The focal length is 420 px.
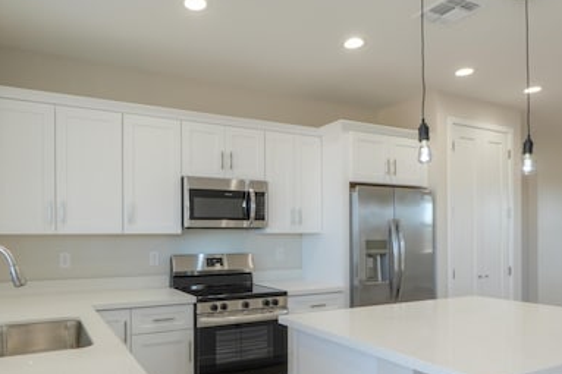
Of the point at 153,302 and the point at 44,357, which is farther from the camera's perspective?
the point at 153,302

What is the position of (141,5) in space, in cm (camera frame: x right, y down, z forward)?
(-85, -109, 254)

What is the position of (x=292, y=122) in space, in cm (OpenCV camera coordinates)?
(9, -63, 429)

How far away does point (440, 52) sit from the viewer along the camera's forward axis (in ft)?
11.3

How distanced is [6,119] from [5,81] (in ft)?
1.69

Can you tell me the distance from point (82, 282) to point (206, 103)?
1.89m

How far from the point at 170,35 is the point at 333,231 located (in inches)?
81.3

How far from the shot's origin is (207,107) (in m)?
3.82

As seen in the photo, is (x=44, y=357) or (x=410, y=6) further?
(x=410, y=6)

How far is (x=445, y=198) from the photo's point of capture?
4227 mm

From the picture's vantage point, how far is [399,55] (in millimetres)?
3460

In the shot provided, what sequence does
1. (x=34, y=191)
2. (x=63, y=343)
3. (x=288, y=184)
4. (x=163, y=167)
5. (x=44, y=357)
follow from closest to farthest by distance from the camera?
(x=44, y=357) < (x=63, y=343) < (x=34, y=191) < (x=163, y=167) < (x=288, y=184)

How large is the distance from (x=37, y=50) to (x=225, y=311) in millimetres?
2407

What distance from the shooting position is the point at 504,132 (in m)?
4.85

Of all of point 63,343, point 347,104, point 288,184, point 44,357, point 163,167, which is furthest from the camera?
point 347,104

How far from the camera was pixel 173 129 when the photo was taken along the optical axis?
10.6ft

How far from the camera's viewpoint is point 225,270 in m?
3.54

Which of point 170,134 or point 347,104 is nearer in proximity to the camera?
point 170,134

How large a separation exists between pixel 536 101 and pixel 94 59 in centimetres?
442

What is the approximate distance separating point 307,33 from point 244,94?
46.0 inches

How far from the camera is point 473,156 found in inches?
178

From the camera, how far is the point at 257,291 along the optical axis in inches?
129

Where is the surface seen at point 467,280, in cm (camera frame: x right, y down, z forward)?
(181, 95, 430)
